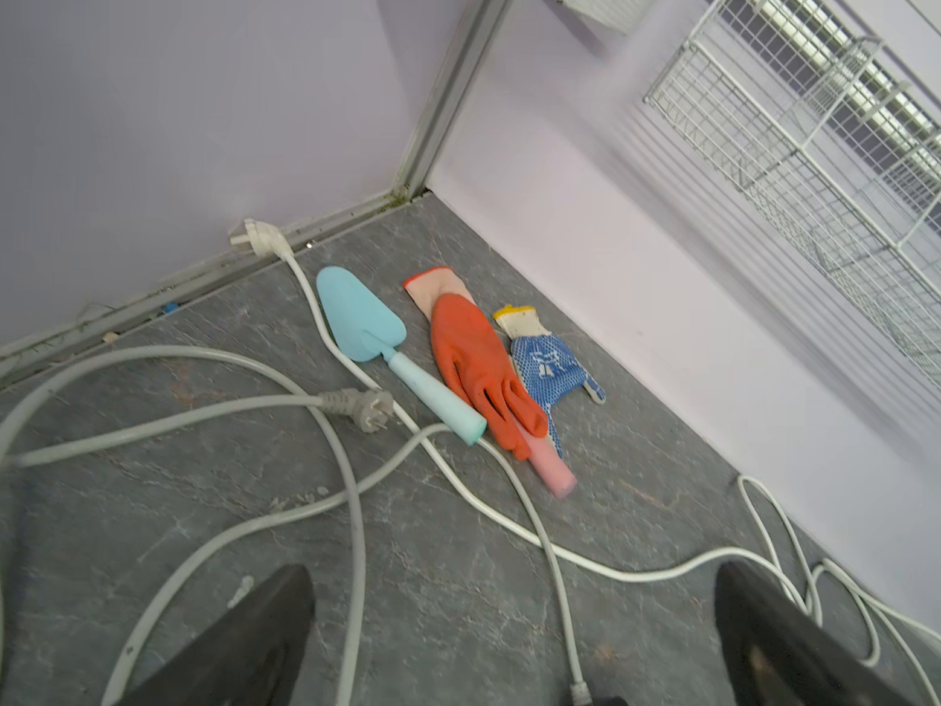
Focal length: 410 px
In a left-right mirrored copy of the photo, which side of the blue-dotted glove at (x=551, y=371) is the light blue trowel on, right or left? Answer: right
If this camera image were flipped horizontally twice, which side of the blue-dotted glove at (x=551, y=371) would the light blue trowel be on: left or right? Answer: left
